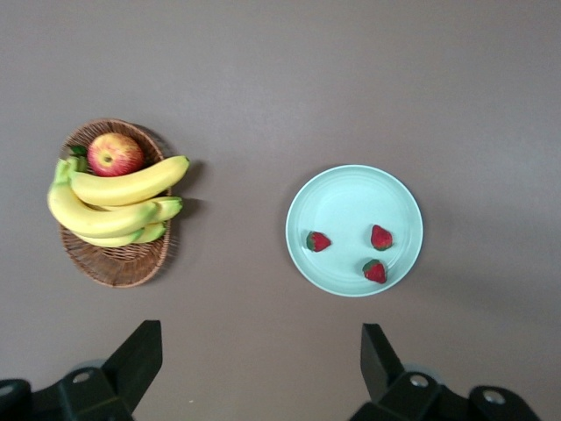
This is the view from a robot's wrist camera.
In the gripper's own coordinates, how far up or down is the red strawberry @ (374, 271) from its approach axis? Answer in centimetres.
For the arm to point straight at the red strawberry @ (374, 271), its up/down shift in gripper coordinates is 5.1 centimetres down.
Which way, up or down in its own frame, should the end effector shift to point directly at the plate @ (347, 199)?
In the gripper's frame, pointing straight at the plate @ (347, 199) requires the gripper to move up.
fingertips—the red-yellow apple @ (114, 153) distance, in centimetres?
43.5 centimetres from the fingertips.
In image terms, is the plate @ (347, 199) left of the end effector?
Nope.
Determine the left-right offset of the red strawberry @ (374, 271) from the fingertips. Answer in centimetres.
My estimate is 14.5 centimetres to the right.
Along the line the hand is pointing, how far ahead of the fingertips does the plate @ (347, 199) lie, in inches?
It's 14.1 inches.
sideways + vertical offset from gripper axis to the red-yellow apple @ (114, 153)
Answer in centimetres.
You'd move 23.8 centimetres to the left and 12.1 centimetres up.
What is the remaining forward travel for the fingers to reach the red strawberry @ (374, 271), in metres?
Something like 0.334 metres.
